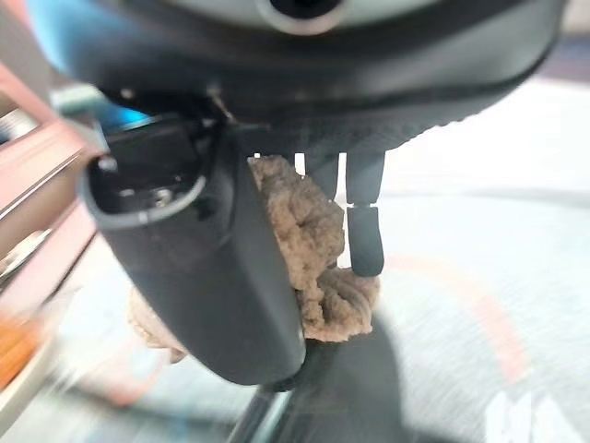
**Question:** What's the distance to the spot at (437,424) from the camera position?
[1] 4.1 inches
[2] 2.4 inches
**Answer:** [1]

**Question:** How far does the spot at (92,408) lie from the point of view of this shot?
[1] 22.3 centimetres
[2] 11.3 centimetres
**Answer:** [1]

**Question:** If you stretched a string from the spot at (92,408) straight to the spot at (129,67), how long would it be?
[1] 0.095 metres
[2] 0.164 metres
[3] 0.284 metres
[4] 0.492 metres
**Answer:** [3]

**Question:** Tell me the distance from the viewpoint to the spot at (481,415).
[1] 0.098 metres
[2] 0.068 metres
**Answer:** [1]

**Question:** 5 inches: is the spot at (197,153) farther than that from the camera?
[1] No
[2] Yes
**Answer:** [1]

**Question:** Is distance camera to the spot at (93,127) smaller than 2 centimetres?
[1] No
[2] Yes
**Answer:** [1]

